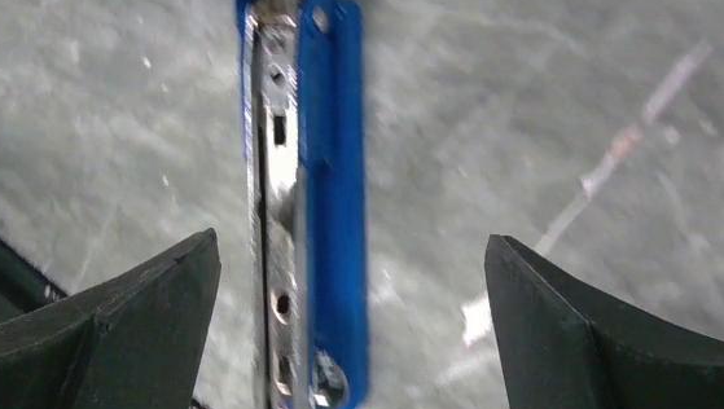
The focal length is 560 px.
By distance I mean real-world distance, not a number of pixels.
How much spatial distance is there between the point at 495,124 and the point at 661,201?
5.1 cm

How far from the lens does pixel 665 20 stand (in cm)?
14.3

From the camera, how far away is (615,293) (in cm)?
16.9

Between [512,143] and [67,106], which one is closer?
[512,143]

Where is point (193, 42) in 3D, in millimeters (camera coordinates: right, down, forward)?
(-59, -57, 195)

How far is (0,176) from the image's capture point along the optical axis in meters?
0.249

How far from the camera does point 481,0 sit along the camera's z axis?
157mm

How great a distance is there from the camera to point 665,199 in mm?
156

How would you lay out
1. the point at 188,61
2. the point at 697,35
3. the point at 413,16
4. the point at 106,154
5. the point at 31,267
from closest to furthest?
the point at 697,35, the point at 413,16, the point at 188,61, the point at 106,154, the point at 31,267

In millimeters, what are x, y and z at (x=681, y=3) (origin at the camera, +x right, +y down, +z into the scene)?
(83, -52, 140)

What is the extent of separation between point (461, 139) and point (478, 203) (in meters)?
0.021

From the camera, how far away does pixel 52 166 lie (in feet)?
0.776

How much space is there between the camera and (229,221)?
0.212 meters

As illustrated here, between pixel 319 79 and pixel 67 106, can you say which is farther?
pixel 67 106

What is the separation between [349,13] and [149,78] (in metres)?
0.086

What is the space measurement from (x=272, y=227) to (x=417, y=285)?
0.178ft

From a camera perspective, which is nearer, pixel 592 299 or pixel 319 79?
pixel 592 299

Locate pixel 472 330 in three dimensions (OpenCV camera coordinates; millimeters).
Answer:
(37, 42, 190)

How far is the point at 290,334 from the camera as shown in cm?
17.7

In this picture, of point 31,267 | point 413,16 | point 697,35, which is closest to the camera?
point 697,35

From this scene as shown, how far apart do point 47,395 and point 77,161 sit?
0.590ft

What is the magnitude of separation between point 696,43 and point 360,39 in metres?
0.093

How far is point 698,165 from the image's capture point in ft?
0.493
